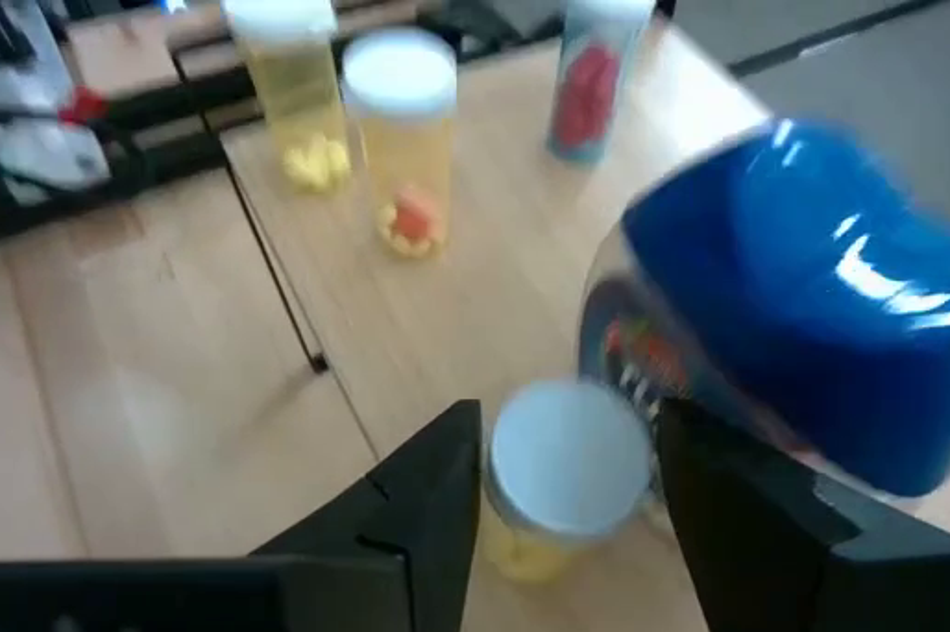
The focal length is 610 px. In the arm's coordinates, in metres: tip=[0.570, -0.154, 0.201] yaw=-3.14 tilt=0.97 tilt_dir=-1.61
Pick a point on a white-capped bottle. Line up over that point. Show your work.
White-capped bottle: at (568, 470)
Where the gripper would land: (586, 432)
Gap right in the picture ≈ -0.005 m
Gap up in the picture ≈ -0.011 m
Picture right, in the arm's axes = (cos(yaw), sin(yaw)) = (cos(-3.14), sin(-3.14)) = (-1.000, -0.002)
Picture up, in the arm's axes = (-sin(yaw), cos(yaw)) = (0.002, -1.000)
Move = gap right × picture right + gap up × picture up = -0.005 × (-1.000, -0.002) + (-0.011) × (0.002, -1.000) = (0.005, 0.011) m
Goal = tip + move = (0.570, -0.154) + (0.005, 0.011) = (0.575, -0.143) m
Distance to move = √(0.005² + 0.011²) = 0.012 m
Lined up before the move (within 0.02 m)? 0.012 < 0.02, so yes
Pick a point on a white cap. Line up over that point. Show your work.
White cap: at (540, 435)
Where the gripper would land: (586, 432)
Gap right in the picture ≈ -0.009 m
Gap up in the picture ≈ -0.005 m
Picture right, in the arm's axes = (cos(yaw), sin(yaw)) = (cos(-3.14), sin(-3.14)) = (-1.000, -0.002)
Picture up, in the arm's axes = (-sin(yaw), cos(yaw)) = (0.002, -1.000)
Move = gap right × picture right + gap up × picture up = -0.009 × (-1.000, -0.002) + (-0.005) × (0.002, -1.000) = (0.009, 0.005) m
Goal = tip + move = (0.570, -0.154) + (0.009, 0.005) = (0.579, -0.149) m
Distance to move = √(0.009² + 0.005²) = 0.010 m
Lined up before the move (within 0.02 m)? 0.010 < 0.02, so yes
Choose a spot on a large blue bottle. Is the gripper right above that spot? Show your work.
Large blue bottle: at (808, 352)
Where the gripper would land: (586, 432)
Gap right in the picture ≈ 0.027 m
Gap up in the picture ≈ -0.002 m
Picture right, in the arm's axes = (cos(yaw), sin(yaw)) = (cos(-3.14), sin(-3.14)) = (-1.000, -0.002)
Picture up, in the arm's axes = (-sin(yaw), cos(yaw)) = (0.002, -1.000)
Move = gap right × picture right + gap up × picture up = 0.027 × (-1.000, -0.002) + (-0.002) × (0.002, -1.000) = (-0.027, 0.002) m
Goal = tip + move = (0.570, -0.154) + (-0.027, 0.002) = (0.543, -0.152) m
Distance to move = √((-0.027)² + 0.002²) = 0.027 m
Lined up (within 0.02 m)? 0.027 ≥ 0.02, so no
